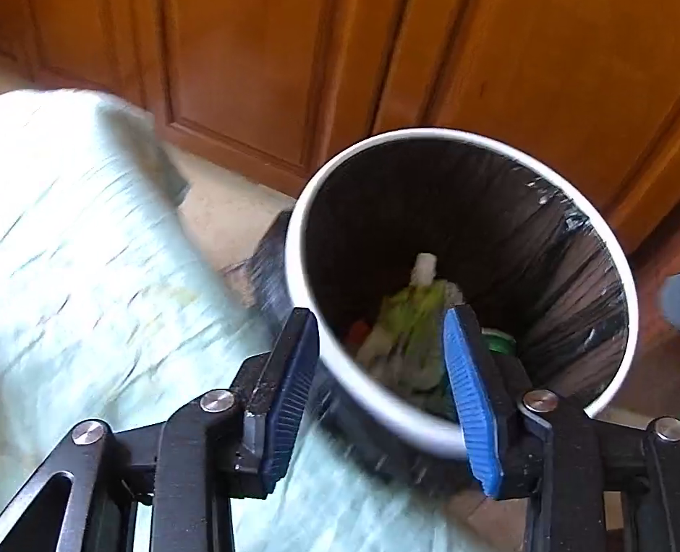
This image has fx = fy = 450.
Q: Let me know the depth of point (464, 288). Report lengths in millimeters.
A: 356 mm
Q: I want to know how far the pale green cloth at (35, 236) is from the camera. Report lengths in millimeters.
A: 222 mm
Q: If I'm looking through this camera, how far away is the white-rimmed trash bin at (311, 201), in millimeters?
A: 226 mm
